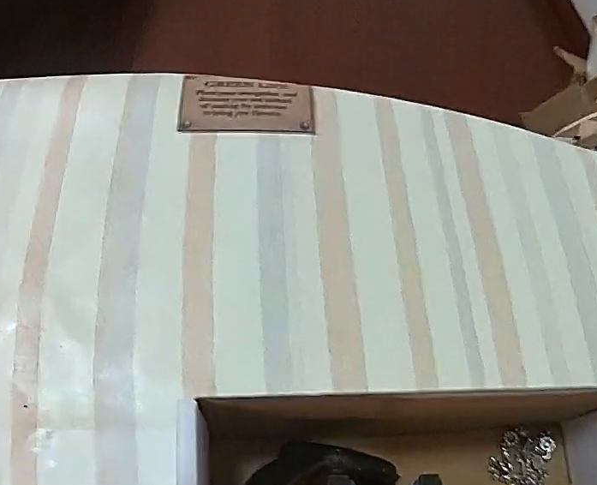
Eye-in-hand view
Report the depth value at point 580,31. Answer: Depth: 111.8 cm.
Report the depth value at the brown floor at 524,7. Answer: Depth: 122.4 cm.
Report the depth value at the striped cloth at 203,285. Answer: Depth: 23.4 cm.
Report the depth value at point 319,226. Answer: Depth: 25.6 cm.
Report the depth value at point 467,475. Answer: Depth: 20.4 cm.
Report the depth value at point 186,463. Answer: Depth: 13.2 cm.
